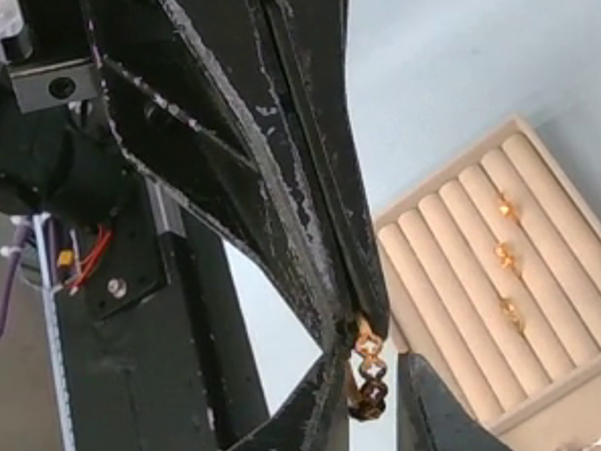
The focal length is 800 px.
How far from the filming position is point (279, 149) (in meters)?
0.14

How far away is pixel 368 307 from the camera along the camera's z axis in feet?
0.47

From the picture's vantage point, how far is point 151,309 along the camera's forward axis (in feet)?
1.91

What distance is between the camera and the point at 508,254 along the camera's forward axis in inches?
17.11

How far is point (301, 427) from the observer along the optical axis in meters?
0.10

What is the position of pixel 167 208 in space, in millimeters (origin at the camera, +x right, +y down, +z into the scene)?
(-98, -12, 610)

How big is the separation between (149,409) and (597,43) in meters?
0.38

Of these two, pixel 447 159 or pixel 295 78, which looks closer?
pixel 295 78

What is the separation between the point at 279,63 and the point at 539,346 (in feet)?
1.02

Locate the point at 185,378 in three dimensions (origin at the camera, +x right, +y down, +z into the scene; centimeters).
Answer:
(-7.8, 10.5, 54.7)

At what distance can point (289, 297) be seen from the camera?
15.5cm

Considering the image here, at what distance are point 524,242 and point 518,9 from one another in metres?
0.17

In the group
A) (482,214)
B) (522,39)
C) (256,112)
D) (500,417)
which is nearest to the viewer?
(256,112)

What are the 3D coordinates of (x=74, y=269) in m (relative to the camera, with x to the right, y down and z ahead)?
(-0.175, 0.035, 0.639)

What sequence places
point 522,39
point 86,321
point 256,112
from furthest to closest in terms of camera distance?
1. point 86,321
2. point 522,39
3. point 256,112

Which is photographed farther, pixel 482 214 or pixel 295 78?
pixel 482 214

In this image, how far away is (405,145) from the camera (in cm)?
51.8

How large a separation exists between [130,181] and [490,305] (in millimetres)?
312

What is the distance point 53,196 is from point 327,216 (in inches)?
18.48

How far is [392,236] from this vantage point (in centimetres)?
48.1

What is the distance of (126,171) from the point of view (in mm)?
622

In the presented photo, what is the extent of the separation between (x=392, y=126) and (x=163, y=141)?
362mm
